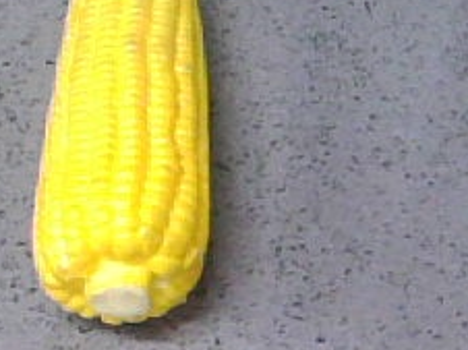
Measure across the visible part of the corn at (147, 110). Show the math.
True size ≈ 4.7 cm
Edge pixels: (48, 110), (206, 110)
Size in the image = 206 − 48 = 158 px
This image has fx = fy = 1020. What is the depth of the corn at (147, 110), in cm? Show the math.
Depth = focal length × true size ÷ size in the image = 1020 × 4.7 ÷ 158 = 30.3 cm
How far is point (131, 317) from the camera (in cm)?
28.7
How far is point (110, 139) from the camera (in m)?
0.286
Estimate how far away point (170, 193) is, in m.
0.280
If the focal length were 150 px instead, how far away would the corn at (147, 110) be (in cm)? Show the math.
Depth = focal length × true size ÷ size in the image = 150 × 4.7 ÷ 158 = 4.5 cm
